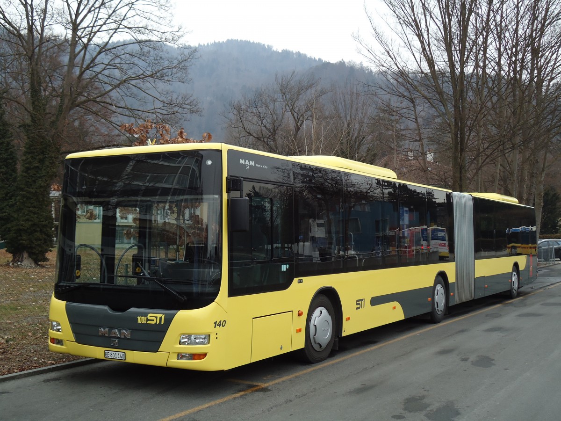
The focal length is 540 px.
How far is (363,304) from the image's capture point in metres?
9.32

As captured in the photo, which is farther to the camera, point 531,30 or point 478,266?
point 531,30

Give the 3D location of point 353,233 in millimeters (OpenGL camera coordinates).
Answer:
(1242, -387, -9203)

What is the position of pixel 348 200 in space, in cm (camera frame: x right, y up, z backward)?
(115, 17, -916)

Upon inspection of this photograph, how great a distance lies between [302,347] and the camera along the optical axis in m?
7.71

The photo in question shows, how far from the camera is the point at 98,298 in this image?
6582 millimetres

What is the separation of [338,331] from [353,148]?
3073 centimetres

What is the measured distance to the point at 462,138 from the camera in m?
20.2

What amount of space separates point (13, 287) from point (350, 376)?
12592 mm

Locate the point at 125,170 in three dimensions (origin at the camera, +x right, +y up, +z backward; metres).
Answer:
(-1.94, 0.51, -6.74)

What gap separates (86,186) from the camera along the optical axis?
6918mm

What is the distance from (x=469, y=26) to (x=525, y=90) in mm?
3808

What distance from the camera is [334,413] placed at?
5676 mm

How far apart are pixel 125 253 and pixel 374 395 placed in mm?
3412

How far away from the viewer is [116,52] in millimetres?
25094

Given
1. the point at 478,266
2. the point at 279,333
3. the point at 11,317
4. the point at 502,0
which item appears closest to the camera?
the point at 279,333

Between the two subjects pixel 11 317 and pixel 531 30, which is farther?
pixel 531 30

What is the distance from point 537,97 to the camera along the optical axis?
73.1 feet

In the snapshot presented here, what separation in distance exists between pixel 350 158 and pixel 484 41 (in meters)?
18.5

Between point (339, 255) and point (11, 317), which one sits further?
point (11, 317)

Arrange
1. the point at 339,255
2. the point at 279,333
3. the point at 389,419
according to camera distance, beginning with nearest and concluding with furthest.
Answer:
the point at 389,419, the point at 279,333, the point at 339,255

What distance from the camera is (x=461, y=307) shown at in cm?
1581

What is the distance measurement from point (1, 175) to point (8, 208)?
3.51 m
